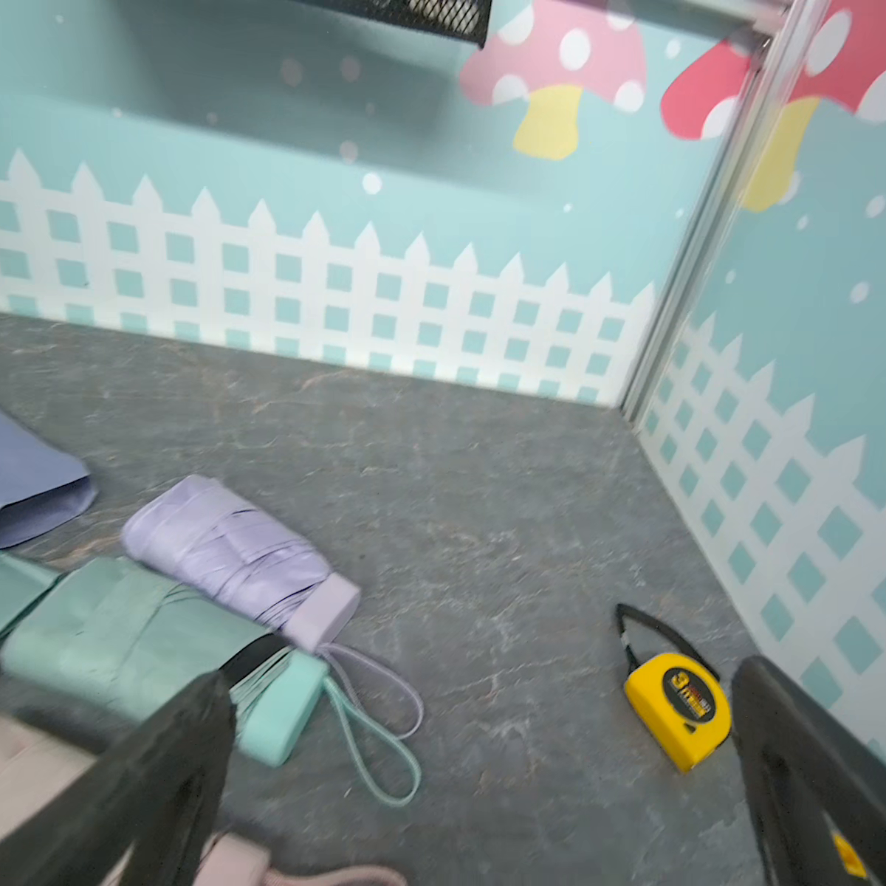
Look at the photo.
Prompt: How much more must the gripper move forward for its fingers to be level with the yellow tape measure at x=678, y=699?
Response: 158 mm

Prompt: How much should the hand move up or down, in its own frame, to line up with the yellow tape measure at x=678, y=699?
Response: down 206 mm

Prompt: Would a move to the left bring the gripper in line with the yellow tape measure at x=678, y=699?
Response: no

